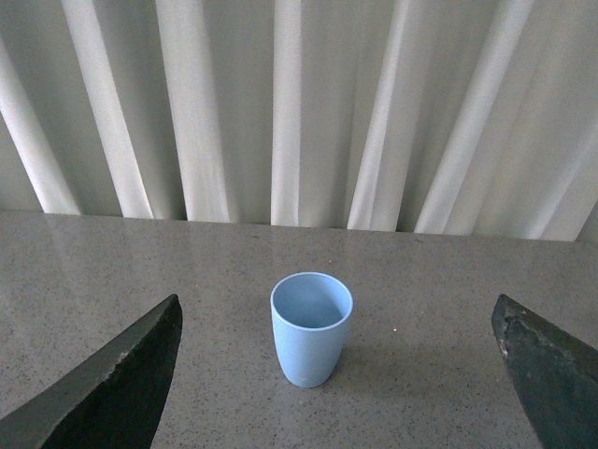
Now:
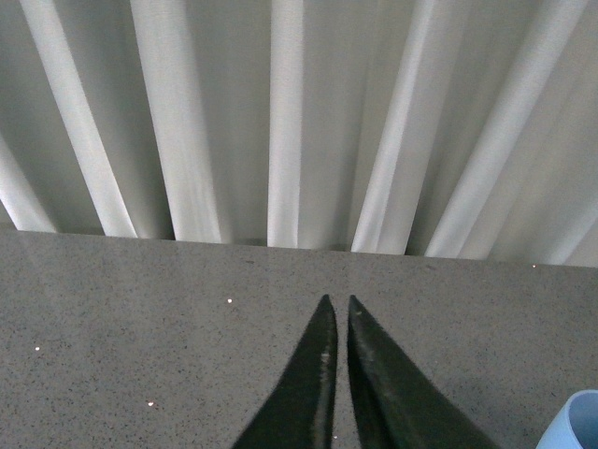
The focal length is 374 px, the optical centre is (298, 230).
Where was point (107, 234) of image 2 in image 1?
[126, 215]
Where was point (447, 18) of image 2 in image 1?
[421, 13]
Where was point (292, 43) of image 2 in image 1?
[293, 37]
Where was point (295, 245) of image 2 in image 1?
[296, 223]
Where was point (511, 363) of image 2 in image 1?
[488, 313]
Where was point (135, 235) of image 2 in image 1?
[152, 216]
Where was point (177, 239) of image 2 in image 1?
[189, 220]
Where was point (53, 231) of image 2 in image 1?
[77, 213]
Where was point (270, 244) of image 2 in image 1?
[273, 223]
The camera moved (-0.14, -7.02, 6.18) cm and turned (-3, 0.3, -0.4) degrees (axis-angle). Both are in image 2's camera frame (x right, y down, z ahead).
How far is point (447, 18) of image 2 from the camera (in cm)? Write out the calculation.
Match in image 1: (421, 13)
Lens distortion: small
Without the rotation = (421, 13) rotated by (3, -0.3, 0.4) degrees = (424, -13)
Parallax in y = -13 - 18 = -31 px
Pixels from centre = -13 - 230 = -243 px
Depth = (focal length * move down - pixels from centre * move ahead) / parallax = (374 * (-7.02) - (-243) * 6.18) / (-31) = (-2625.48 - (-1501.74)) / (-31) = -1123.74 / (-31) = 36.2 cm
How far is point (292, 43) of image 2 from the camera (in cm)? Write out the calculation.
Match in image 1: (293, 37)
Lens distortion: small
Without the rotation = (293, 37) rotated by (3, -0.3, 0.4) degrees = (292, 11)
Parallax in y = 11 - 43 = -32 px
Pixels from centre = 11 - 230 = -219 px
Depth = (focal length * move down - pixels from centre * move ahead) / parallax = (374 * (-7.02) - (-219) * 6.18) / (-32) = (-2625.48 - (-1353.42)) / (-32) = -1272.06 / (-32) = 39.8 cm
